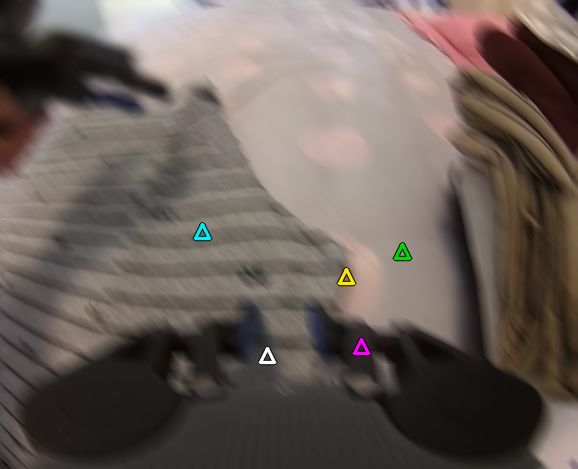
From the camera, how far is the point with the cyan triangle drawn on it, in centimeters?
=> around 20.3 centimeters
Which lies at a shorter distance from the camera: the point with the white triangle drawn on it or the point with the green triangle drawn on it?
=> the point with the white triangle drawn on it
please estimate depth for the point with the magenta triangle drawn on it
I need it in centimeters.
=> around 7.5 centimeters
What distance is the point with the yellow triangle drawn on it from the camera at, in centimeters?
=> around 19.8 centimeters
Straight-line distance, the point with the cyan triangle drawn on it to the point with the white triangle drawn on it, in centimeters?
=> around 10.5 centimeters
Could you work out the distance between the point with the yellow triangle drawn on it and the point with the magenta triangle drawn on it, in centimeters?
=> around 12.5 centimeters
